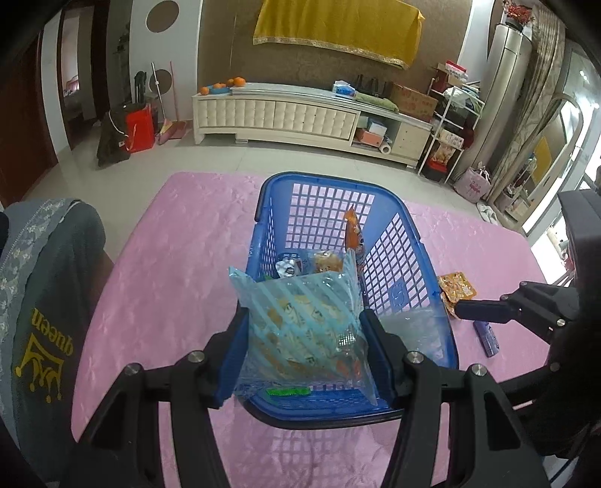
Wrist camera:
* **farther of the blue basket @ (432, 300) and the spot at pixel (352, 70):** spot at pixel (352, 70)
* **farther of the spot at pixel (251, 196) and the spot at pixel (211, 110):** spot at pixel (211, 110)
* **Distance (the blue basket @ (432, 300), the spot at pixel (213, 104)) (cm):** 155
